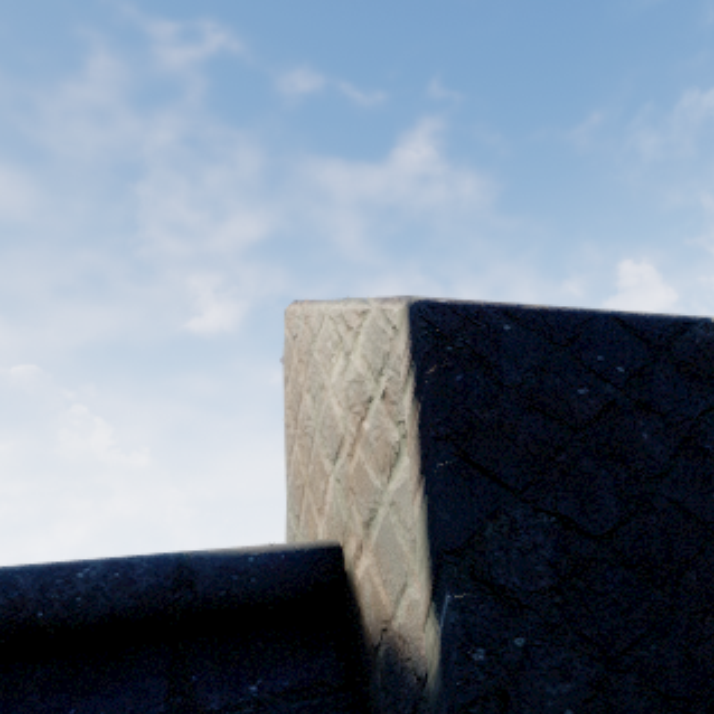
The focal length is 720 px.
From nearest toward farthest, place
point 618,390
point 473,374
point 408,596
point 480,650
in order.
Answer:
1. point 480,650
2. point 408,596
3. point 473,374
4. point 618,390

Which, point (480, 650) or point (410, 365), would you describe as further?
point (410, 365)

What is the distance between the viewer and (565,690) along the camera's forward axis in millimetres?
1549

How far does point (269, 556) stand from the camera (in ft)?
6.61

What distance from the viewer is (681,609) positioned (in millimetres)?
1692

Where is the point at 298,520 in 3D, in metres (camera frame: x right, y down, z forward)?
(-0.17, 0.52, 2.55)

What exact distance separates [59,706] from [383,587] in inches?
28.3

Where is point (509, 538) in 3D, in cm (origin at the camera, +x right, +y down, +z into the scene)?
(34, 39, 162)

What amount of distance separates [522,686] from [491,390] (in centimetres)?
61

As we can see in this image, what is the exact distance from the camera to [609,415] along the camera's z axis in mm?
1820

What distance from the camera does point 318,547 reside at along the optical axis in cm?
207

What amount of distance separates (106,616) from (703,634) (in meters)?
1.38

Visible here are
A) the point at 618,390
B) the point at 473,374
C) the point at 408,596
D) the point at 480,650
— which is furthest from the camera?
the point at 618,390

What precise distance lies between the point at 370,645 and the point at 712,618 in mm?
809

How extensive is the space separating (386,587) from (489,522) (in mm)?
303

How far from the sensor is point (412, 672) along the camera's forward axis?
1.59 m

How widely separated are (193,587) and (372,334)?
741 mm

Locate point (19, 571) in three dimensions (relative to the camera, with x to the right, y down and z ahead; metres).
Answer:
(-0.75, 0.47, 1.87)

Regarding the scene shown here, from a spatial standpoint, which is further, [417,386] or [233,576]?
[233,576]

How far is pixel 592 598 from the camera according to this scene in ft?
5.36

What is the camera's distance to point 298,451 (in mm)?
2607

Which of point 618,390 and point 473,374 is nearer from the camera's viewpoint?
point 473,374

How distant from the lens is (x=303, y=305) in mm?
2761
